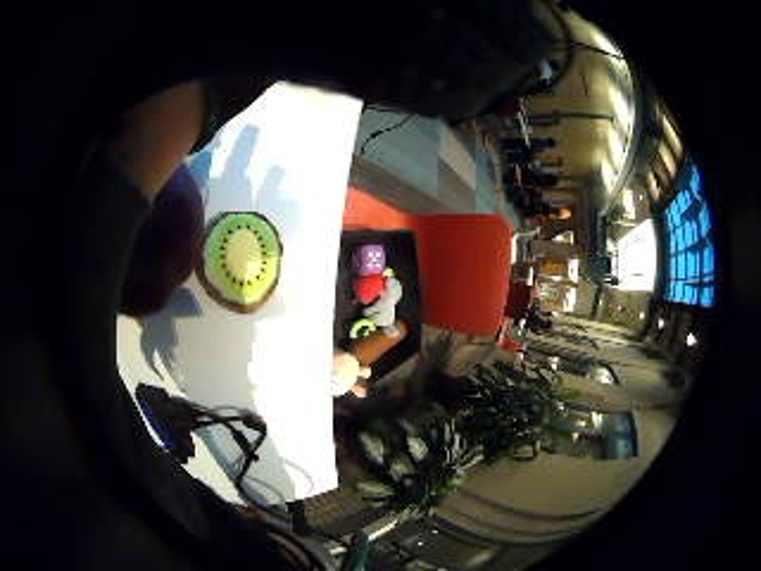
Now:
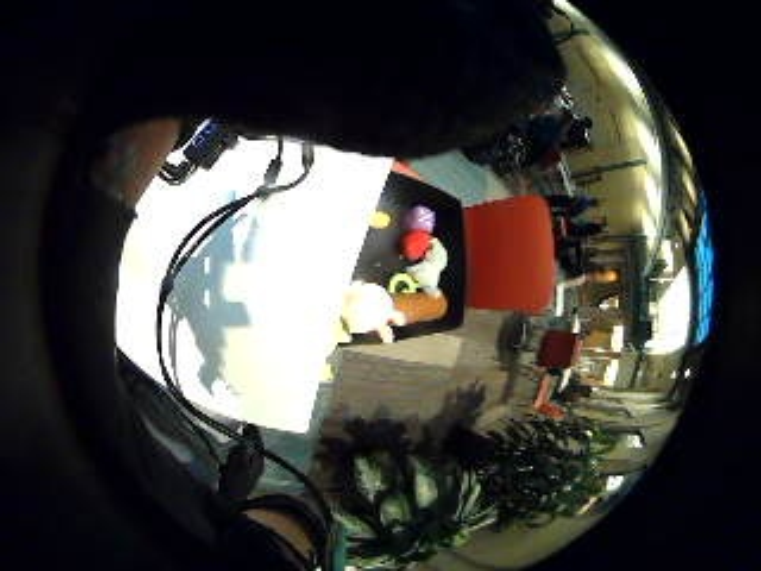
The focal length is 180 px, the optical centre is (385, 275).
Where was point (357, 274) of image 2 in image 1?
hidden
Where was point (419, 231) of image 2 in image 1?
[371, 278]
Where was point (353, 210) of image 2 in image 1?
[317, 418]
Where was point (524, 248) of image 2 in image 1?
[480, 279]
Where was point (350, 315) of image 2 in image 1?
[327, 390]
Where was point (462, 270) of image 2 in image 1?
[417, 301]
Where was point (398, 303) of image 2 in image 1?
[362, 355]
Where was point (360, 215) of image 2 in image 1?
[324, 416]
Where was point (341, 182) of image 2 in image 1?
[295, 410]
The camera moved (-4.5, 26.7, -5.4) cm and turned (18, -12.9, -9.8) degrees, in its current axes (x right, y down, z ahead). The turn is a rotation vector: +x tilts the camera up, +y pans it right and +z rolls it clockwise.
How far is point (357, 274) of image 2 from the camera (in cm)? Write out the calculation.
Match in image 1: hidden, so can't triangulate
Depth by eye ≈ 45.5 cm
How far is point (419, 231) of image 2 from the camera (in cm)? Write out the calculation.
Match in image 1: (371, 278)
Lens distortion: small
Without the rotation = (371, 278) rotated by (-18, 12.9, 9.8) degrees = (407, 338)
Disparity in y = 338 - 231 = 107 px
Pixels from centre = 338 - 275 = 63 px
Depth = (focal length · move down - pixels from centre · move ahead) / disparity = (180 · 26.7 - 63 · (-5.4)) / 107 = (4806 - (-340.2)) / 107 = 5146.2 / 107 = 48.1 cm
